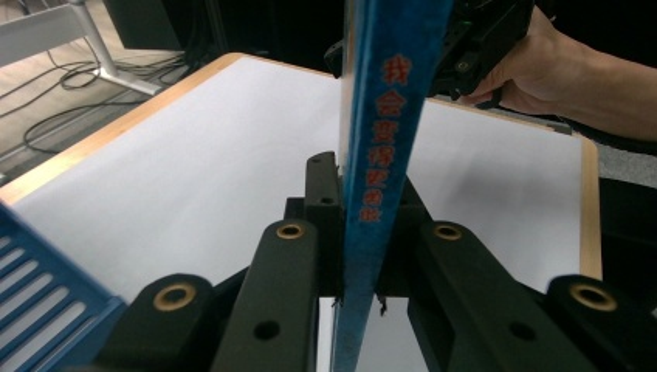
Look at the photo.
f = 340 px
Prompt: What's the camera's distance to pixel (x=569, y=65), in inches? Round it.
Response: Looks like 9 in.

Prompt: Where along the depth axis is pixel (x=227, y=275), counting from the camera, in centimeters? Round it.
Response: Around 28 cm.

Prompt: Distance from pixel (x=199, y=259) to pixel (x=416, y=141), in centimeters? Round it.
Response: roughly 27 cm

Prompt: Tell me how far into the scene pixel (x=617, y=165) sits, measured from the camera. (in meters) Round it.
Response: Its depth is about 1.36 m.

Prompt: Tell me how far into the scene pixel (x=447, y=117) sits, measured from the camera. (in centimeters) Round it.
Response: 43 cm.

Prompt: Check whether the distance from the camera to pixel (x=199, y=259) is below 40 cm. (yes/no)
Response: yes

